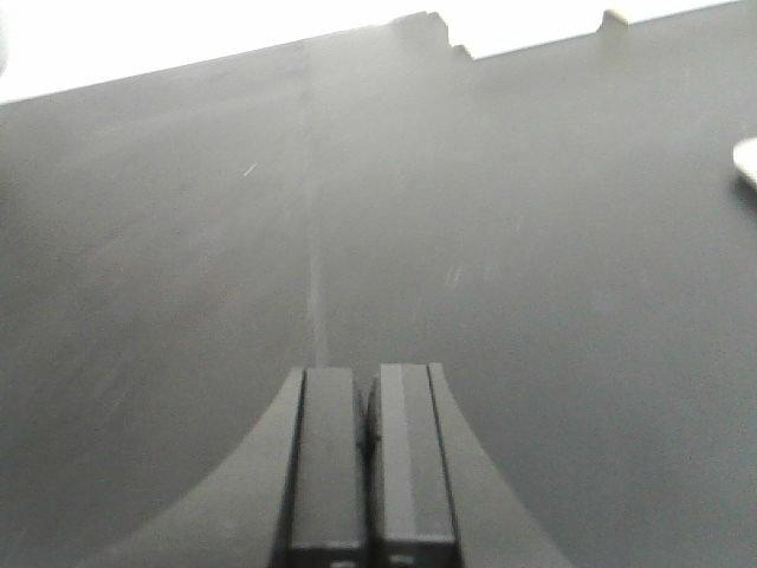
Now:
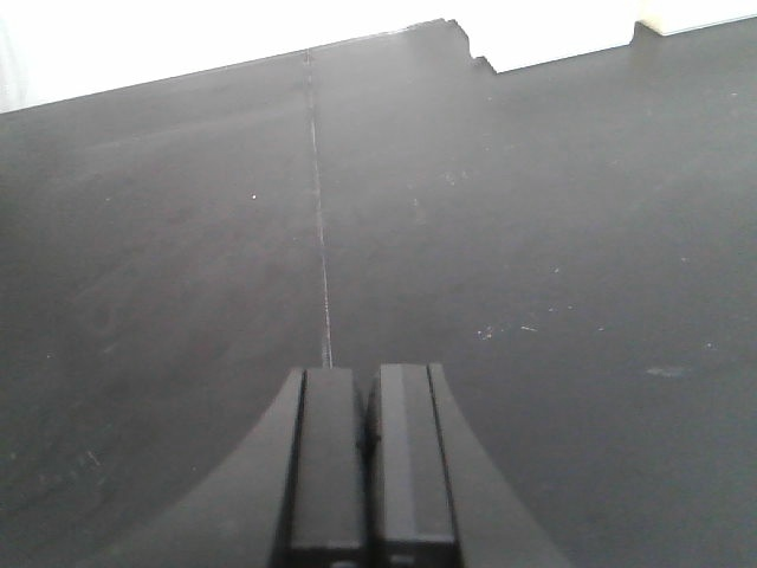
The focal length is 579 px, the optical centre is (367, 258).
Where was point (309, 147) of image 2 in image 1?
[300, 126]
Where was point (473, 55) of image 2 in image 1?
[452, 43]
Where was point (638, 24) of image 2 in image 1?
[606, 13]
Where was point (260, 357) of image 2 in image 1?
[254, 299]
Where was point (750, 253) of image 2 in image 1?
[685, 205]
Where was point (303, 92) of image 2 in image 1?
[295, 79]
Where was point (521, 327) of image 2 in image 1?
[482, 268]
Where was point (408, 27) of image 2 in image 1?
[393, 20]
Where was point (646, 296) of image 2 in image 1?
[592, 241]
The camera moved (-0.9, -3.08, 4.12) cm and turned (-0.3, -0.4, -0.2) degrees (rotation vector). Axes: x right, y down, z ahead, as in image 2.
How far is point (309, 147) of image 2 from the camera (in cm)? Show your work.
Match in image 1: (300, 126)
Lens distortion: small
Corrected for the turn = (300, 126) rotated by (0.3, 0.4, 0.2) degrees = (304, 123)
Disparity in y = 123 - 147 = -24 px
Pixels from centre = 123 - 258 = -135 px
Depth = (focal length * move down - pixels from centre * move ahead) / disparity = (579 * (-3.08) - (-135) * 4.12) / (-24) = (-1783.32 - (-556.2)) / (-24) = -1227.12 / (-24) = 51.1 cm
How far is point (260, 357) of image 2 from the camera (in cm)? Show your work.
Match in image 1: (254, 299)
Lens distortion: small
Corrected for the turn = (254, 299) rotated by (0.3, 0.4, 0.2) degrees = (258, 296)
Disparity in y = 296 - 357 = -61 px
Pixels from centre = 296 - 258 = 38 px
Depth = (focal length * move down - pixels from centre * move ahead) / disparity = (579 * (-3.08) - 38 * 4.12) / (-61) = (-1783.32 - 156.56) / (-61) = -1939.88 / (-61) = 31.8 cm
